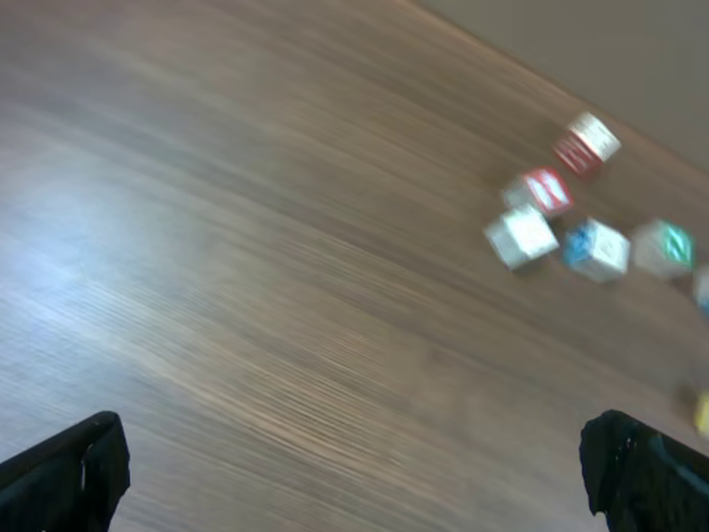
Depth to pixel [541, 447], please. 0.33 m
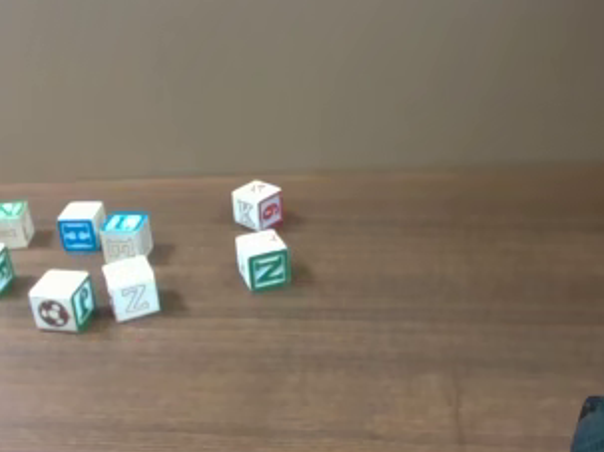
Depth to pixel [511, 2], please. 0.56 m
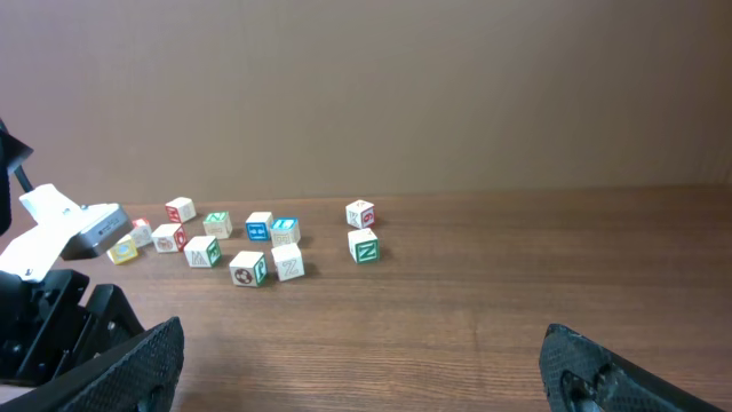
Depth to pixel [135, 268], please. 0.48 m
